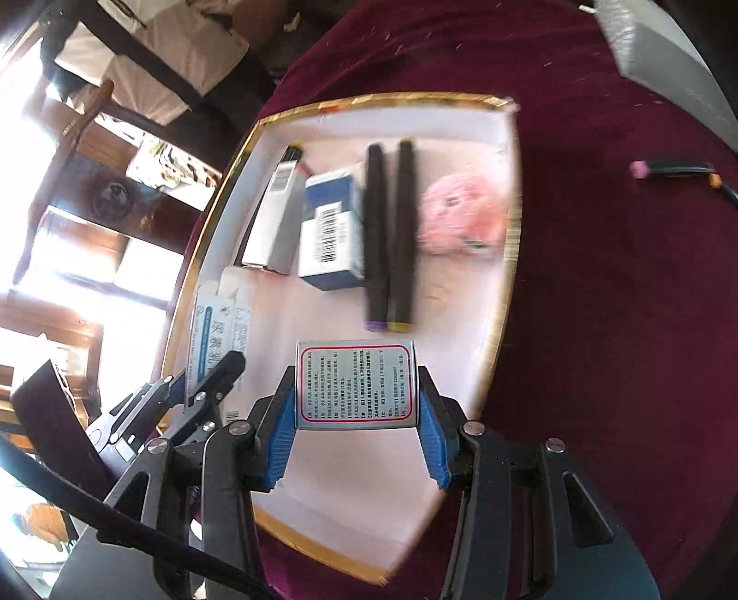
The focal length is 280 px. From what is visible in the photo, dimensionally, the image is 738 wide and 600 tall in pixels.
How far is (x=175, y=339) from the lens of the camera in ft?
0.693

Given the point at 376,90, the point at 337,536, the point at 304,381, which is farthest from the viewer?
the point at 376,90

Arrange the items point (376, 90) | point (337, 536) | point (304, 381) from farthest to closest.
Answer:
point (376, 90)
point (337, 536)
point (304, 381)

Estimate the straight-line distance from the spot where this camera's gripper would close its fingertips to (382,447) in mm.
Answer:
50

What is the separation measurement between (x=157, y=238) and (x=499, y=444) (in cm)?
69.3

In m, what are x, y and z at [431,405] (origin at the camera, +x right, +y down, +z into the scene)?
(0.024, 0.033, 0.089)

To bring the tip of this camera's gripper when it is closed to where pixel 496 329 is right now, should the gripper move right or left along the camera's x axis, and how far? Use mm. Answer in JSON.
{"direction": "right", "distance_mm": 65}

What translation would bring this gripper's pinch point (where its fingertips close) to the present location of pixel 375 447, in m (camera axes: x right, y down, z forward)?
(0.008, 0.045, 0.021)

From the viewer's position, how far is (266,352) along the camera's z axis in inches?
7.74

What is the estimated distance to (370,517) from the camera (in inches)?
5.55

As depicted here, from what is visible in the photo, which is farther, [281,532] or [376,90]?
[376,90]

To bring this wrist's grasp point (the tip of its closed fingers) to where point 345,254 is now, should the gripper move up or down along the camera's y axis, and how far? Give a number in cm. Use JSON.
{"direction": "up", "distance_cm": 6.6}

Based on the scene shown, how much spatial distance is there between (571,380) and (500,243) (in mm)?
84

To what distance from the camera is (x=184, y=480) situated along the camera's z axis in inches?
2.33

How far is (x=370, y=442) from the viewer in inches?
5.97

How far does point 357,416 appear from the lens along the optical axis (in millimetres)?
97

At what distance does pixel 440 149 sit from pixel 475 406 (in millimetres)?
166

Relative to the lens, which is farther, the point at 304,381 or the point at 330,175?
the point at 330,175

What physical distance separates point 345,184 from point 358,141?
0.064 m

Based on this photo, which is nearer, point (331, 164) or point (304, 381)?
point (304, 381)

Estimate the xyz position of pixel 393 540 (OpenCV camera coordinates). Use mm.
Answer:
(22, 145, 132)

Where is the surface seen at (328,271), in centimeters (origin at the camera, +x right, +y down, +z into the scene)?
(-1.7, -2.0, 16.0)

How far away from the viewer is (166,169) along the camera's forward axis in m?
1.337

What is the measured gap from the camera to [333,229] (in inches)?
6.52

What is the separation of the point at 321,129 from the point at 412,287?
0.521 ft

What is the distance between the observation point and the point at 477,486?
5.4 cm

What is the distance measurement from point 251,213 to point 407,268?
161 mm
